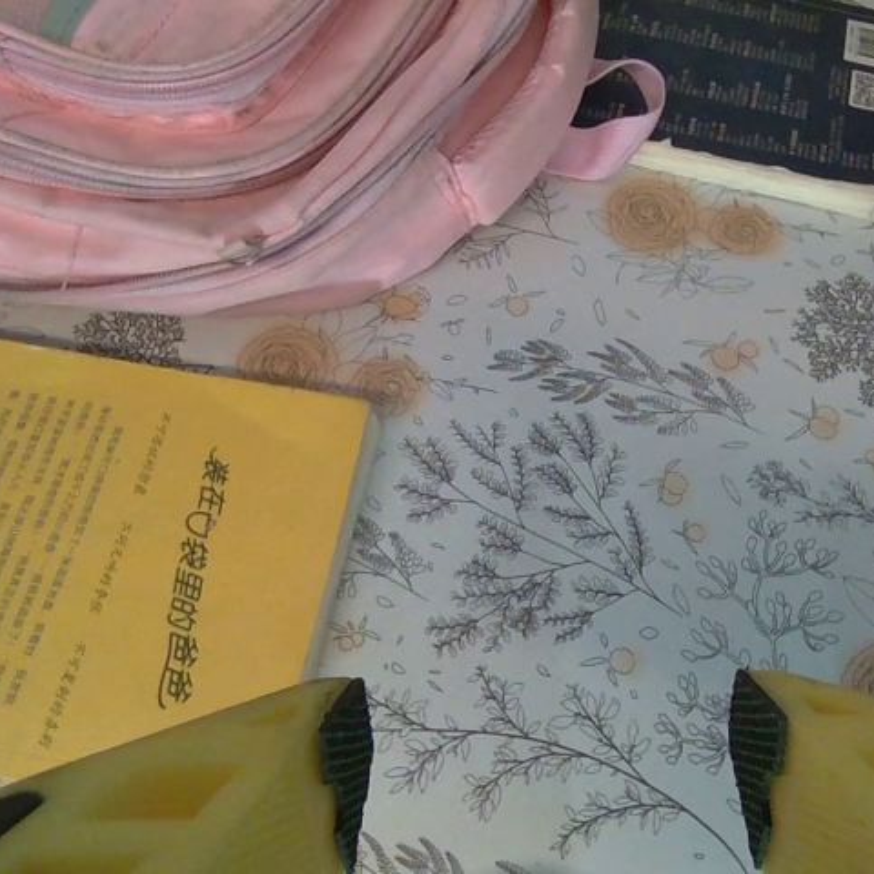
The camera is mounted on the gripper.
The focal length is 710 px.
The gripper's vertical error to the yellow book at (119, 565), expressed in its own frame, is 6.9 centimeters down.
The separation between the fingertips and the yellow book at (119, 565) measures 20.6 centimeters.
